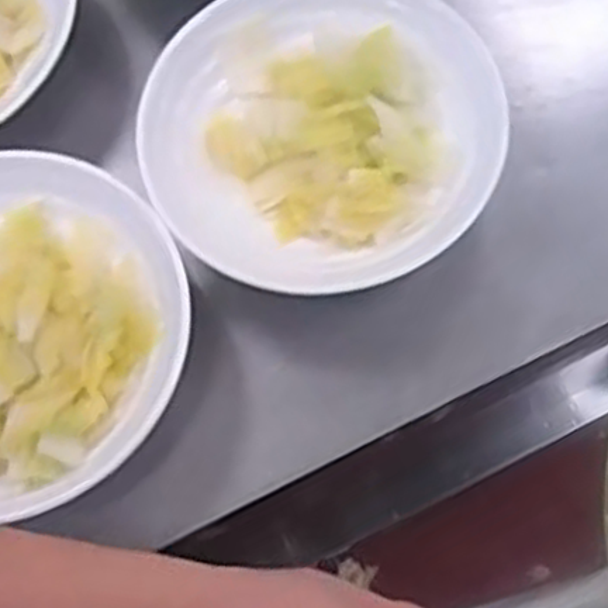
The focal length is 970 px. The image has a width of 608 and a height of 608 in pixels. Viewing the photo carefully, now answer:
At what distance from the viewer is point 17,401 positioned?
55.6cm

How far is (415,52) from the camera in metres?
0.607

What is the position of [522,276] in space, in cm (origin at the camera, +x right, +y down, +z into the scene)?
(13.7, -1.7, 60.3)

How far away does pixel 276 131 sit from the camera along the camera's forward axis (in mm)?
630

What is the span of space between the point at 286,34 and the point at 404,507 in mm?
709

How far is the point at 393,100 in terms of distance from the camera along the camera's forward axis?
0.621 meters

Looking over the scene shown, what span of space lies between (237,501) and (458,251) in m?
0.205

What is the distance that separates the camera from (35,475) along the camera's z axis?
21.22 inches

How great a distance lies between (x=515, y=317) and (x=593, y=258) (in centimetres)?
6.9

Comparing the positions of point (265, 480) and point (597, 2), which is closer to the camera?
point (265, 480)

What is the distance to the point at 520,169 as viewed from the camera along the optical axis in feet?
2.097

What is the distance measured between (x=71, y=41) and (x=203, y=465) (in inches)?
11.15

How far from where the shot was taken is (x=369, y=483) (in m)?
1.189

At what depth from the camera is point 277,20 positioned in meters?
0.634

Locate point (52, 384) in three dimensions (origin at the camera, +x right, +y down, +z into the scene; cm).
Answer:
(-14.2, 4.6, 56.1)

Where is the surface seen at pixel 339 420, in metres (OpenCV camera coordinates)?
(0.023, 0.071, 0.592)

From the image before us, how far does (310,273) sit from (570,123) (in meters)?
0.219

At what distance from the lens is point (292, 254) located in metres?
0.601

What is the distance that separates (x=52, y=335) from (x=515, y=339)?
274 millimetres
